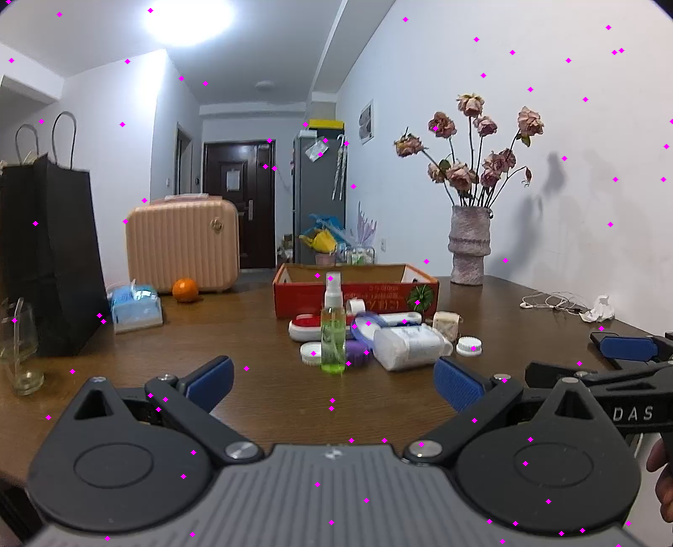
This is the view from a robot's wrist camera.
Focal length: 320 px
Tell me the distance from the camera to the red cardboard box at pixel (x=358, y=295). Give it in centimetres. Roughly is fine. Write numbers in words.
Sixty centimetres
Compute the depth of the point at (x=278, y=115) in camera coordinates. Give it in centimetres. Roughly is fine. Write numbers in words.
Four hundred fifty-three centimetres
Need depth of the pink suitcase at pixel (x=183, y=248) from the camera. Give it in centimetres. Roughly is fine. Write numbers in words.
Seventy-two centimetres
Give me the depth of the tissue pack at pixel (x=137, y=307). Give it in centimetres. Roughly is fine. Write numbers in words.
Fifty-one centimetres
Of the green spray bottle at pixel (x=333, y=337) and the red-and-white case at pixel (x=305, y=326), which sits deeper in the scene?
The red-and-white case
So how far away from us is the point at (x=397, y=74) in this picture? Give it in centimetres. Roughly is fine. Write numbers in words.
One hundred seventy-eight centimetres
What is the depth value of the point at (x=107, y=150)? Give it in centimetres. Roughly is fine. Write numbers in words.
Two hundred twenty-eight centimetres
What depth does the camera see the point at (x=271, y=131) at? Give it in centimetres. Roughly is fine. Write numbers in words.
Four hundred sixty-one centimetres
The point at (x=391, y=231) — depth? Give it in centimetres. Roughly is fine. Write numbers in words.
Two hundred thirteen centimetres
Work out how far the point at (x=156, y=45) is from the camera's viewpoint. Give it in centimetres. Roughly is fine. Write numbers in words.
Two hundred eight centimetres
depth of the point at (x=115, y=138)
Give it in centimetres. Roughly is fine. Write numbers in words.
Two hundred twenty-eight centimetres
